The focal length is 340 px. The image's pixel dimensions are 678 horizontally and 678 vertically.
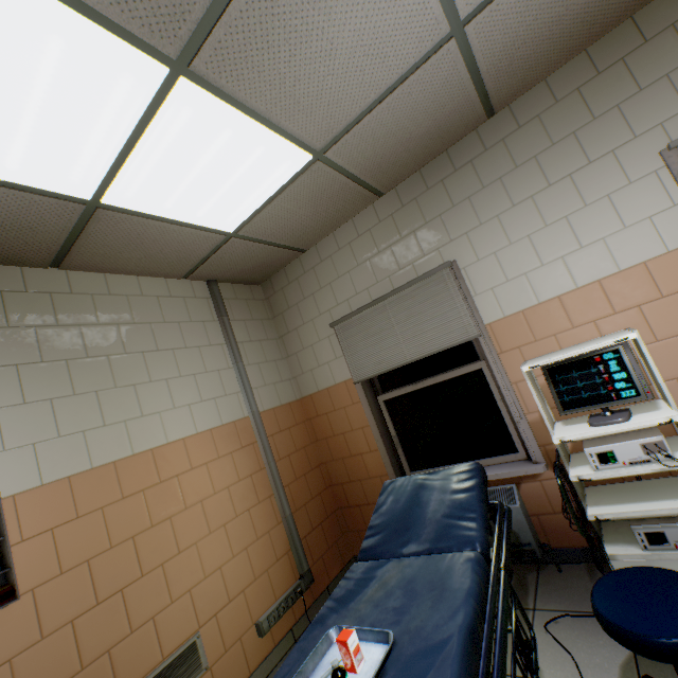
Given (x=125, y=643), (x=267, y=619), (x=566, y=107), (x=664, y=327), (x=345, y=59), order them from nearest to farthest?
(x=345, y=59)
(x=125, y=643)
(x=664, y=327)
(x=566, y=107)
(x=267, y=619)

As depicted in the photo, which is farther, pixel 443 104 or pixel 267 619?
pixel 267 619

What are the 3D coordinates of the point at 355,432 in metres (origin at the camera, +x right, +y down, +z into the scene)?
(0.17, 0.97, 3.49)

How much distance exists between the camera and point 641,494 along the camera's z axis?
6.08 ft

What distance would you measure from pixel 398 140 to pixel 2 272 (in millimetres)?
2818

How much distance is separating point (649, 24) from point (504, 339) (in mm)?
2107

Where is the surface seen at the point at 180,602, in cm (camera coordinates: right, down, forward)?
(-106, 177, 228)

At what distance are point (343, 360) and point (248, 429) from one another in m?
1.15

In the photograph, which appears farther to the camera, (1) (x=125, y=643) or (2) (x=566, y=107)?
(2) (x=566, y=107)

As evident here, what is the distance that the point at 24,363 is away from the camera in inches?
83.5

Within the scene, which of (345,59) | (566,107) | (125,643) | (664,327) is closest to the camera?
(345,59)

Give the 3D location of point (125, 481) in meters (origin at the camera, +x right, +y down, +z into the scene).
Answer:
(-1.45, 0.96, 2.29)

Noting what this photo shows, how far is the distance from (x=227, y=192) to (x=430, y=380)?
227 centimetres

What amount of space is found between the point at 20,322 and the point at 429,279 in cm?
293

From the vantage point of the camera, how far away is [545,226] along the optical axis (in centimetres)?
246

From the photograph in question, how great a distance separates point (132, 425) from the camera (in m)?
2.46

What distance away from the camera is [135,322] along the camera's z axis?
276 cm

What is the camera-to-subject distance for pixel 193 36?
4.55 feet

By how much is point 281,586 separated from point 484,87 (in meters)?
4.09

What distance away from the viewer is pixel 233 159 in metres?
2.06

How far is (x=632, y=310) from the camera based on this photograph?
7.29 ft

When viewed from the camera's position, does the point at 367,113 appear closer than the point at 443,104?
Yes

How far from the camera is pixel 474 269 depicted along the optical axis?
108 inches
